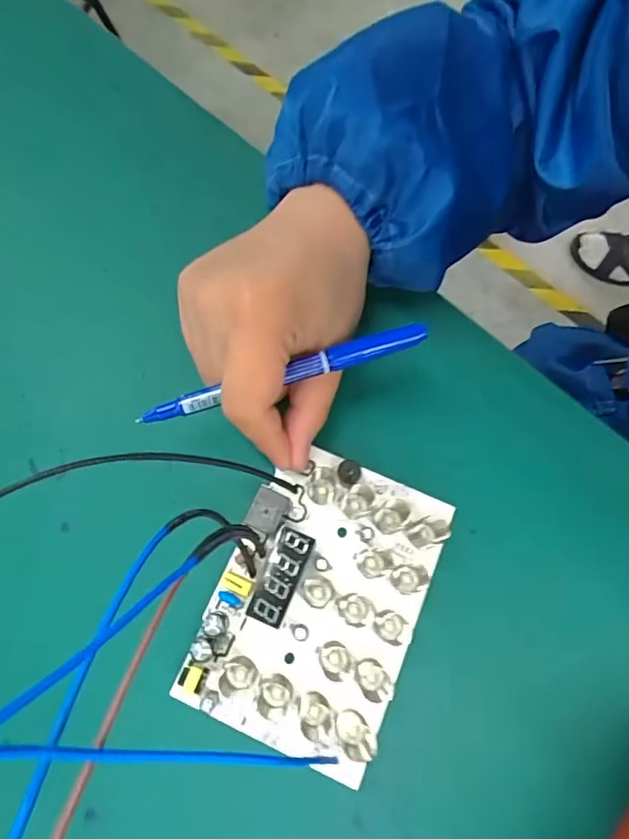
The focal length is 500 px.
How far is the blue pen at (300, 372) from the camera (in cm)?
22.4
